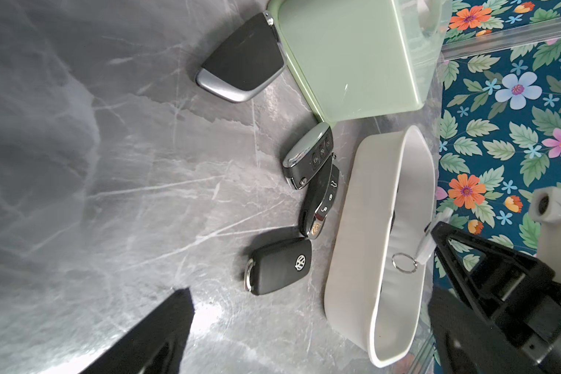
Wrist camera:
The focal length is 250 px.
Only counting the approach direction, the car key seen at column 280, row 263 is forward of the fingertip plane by 78 millimetres.
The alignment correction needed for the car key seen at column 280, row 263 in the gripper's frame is 29 millimetres to the left and 67 millimetres down.
